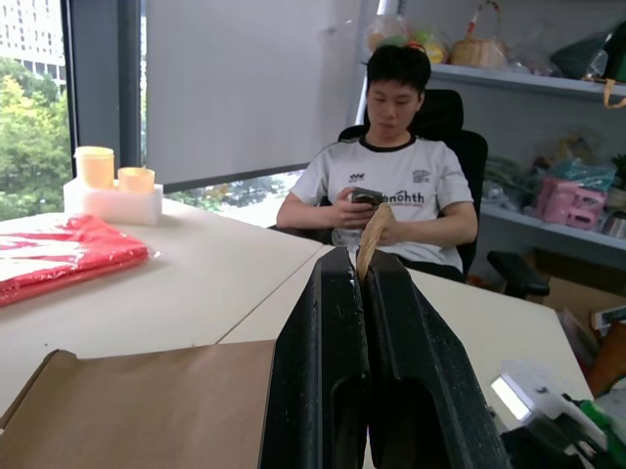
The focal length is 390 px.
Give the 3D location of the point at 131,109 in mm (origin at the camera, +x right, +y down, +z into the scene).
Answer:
(-439, -308, 937)

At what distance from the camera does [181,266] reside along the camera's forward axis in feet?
1.83

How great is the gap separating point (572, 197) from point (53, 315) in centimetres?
156.6

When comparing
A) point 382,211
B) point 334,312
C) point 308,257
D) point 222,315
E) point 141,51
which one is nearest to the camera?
point 334,312

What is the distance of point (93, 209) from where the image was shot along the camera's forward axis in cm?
62.2

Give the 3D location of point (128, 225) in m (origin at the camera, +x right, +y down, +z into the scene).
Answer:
(-0.312, -0.018, 0.657)

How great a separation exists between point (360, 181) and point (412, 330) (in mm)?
1063

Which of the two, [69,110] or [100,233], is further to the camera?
[69,110]

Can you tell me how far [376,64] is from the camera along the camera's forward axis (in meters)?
1.02

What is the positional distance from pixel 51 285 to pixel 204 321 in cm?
18.0

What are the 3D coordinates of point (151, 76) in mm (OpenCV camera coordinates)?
(-394, -391, 942)

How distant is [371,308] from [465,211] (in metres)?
1.09

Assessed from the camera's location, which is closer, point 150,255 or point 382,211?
point 382,211

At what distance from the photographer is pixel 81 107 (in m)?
0.97

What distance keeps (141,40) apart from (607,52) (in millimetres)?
1477

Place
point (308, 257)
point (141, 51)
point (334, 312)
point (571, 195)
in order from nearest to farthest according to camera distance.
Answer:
point (334, 312) → point (308, 257) → point (141, 51) → point (571, 195)

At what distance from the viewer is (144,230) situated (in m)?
0.66

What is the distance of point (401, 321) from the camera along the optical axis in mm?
65

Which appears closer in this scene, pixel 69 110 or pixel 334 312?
pixel 334 312

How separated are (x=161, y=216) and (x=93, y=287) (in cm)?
28.8

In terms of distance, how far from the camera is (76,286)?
46.4 centimetres

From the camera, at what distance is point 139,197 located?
640mm

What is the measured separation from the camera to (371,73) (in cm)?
103.3
